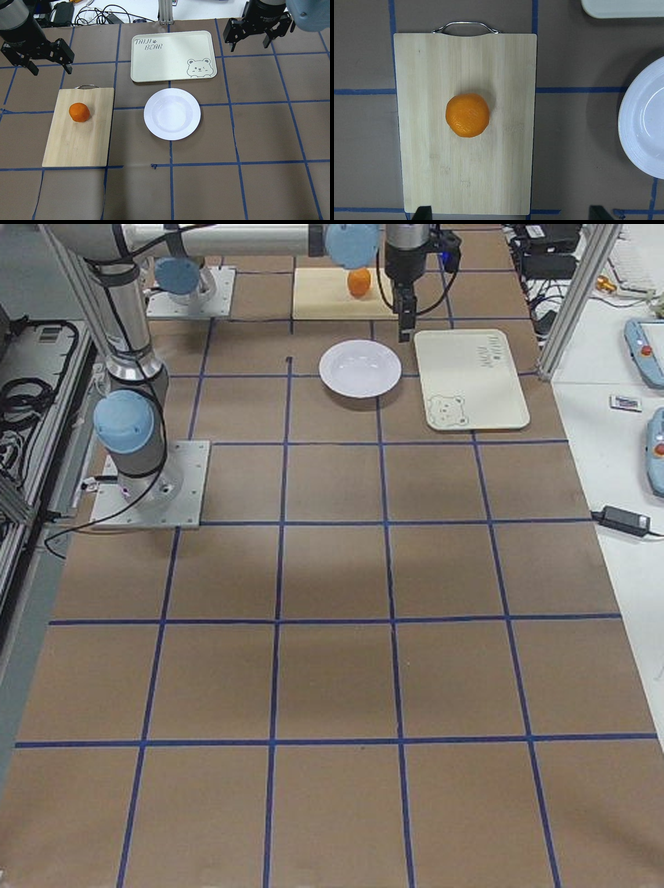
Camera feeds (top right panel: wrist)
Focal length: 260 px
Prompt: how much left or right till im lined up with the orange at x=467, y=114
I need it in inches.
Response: 1.8 to the left

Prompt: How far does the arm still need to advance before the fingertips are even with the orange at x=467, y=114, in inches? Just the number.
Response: 9.1

